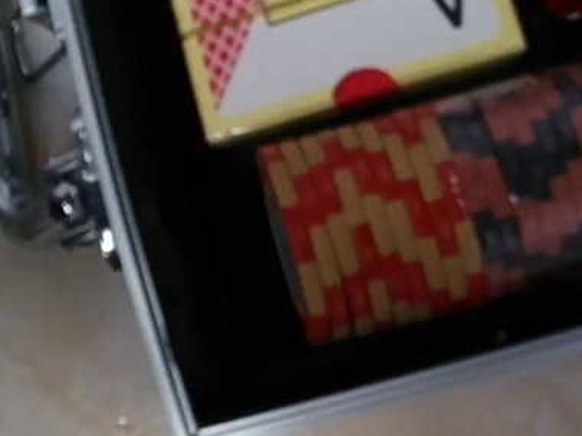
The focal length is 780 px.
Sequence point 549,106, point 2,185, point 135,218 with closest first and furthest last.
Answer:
1. point 549,106
2. point 135,218
3. point 2,185

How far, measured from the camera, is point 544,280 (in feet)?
0.43

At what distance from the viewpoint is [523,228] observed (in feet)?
0.41

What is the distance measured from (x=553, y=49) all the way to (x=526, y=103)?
0.04 meters

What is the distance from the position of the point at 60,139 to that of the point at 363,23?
0.269ft

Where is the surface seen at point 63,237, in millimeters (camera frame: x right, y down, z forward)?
(-46, 4, 157)

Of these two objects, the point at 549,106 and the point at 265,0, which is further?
the point at 265,0

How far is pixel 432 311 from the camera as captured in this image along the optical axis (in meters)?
0.14

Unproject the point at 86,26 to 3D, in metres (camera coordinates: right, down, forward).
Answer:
(-0.041, -0.039, 0.154)

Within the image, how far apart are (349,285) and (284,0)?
60 mm

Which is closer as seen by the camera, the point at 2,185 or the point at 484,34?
the point at 484,34

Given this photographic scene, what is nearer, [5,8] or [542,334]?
[542,334]

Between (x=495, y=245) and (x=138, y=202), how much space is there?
67 millimetres

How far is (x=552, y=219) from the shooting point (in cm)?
12.5

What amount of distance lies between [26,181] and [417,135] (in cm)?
10.0

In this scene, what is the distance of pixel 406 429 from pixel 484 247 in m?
0.06

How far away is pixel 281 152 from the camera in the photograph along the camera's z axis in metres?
0.14

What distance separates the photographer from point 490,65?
14.7cm

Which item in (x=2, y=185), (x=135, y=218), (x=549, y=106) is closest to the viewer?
(x=549, y=106)

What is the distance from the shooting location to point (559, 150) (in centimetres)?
12.4

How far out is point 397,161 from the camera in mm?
130

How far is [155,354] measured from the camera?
0.15 meters

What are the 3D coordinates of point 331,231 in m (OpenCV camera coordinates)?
(0.007, 0.002, 0.129)
